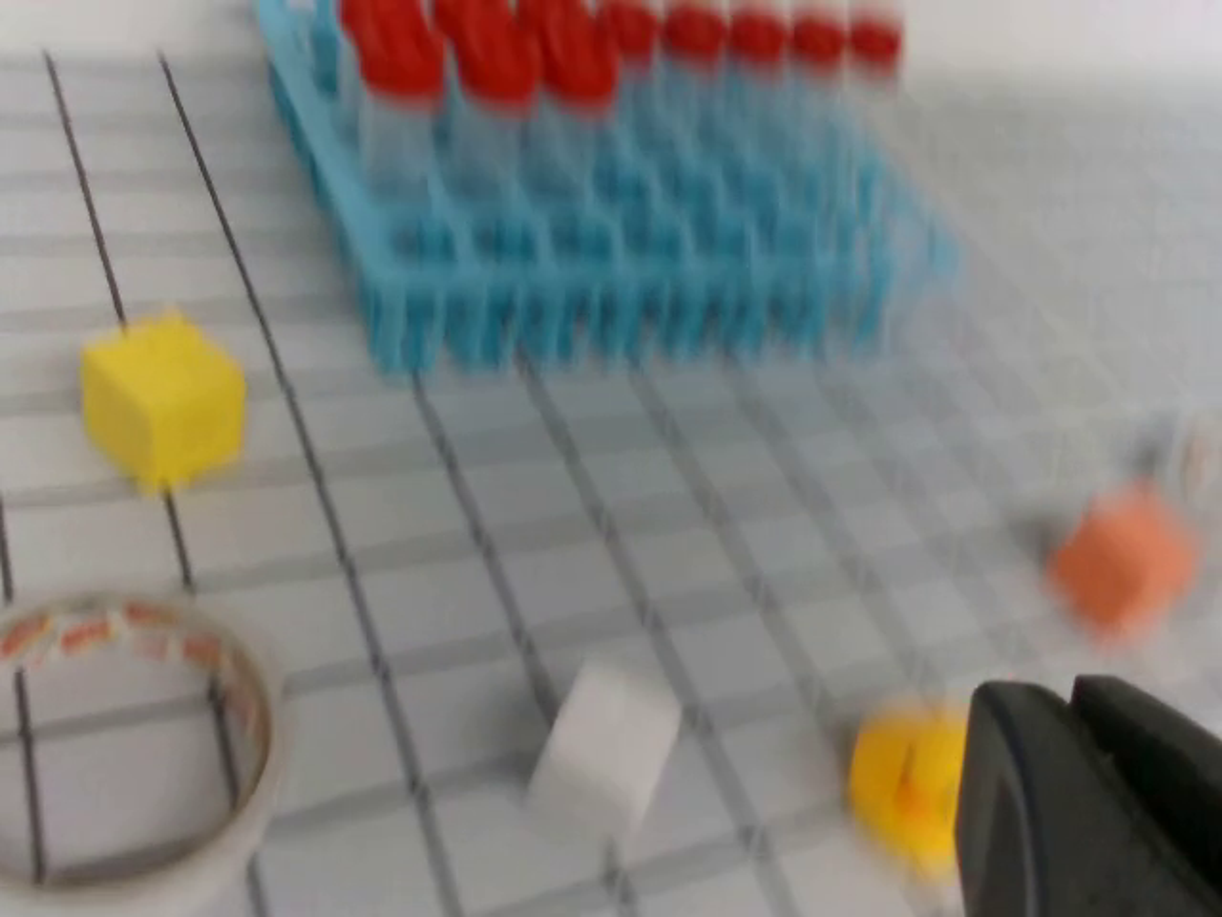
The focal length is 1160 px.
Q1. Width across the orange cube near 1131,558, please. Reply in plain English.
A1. 54 mm

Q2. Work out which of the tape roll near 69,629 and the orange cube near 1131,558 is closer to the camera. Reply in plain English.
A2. The tape roll.

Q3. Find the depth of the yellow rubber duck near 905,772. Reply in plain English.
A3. The camera is 379 mm from the yellow rubber duck near 905,772.

